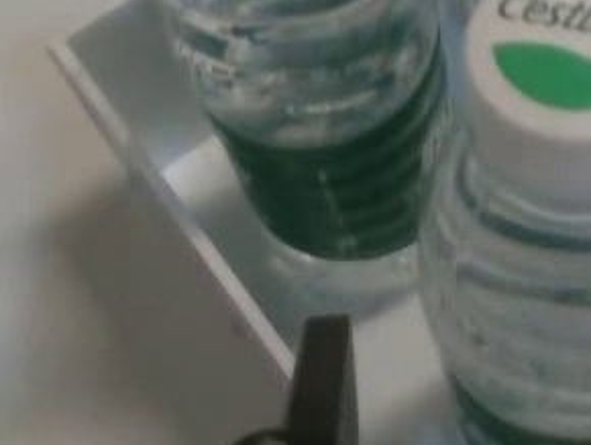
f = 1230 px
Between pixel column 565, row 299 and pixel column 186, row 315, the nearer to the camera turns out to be pixel column 565, row 299.
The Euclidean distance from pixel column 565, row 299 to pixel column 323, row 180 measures 11.7 centimetres.
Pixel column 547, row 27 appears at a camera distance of 17.4 centimetres.
